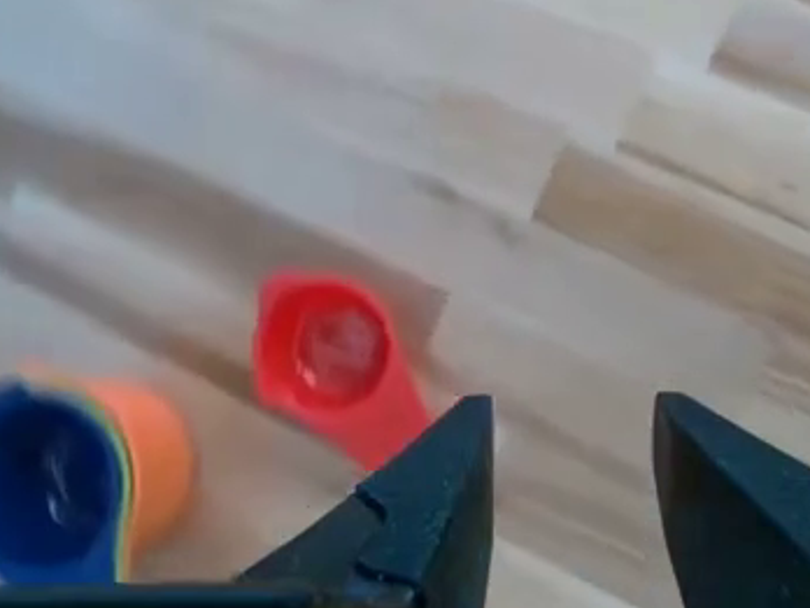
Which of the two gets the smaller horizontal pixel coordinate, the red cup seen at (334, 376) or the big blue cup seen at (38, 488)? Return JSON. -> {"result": "the big blue cup"}
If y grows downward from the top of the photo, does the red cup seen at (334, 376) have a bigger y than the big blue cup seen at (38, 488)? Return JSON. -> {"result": "no"}
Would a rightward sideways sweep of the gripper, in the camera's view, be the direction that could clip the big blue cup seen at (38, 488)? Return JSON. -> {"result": "no"}
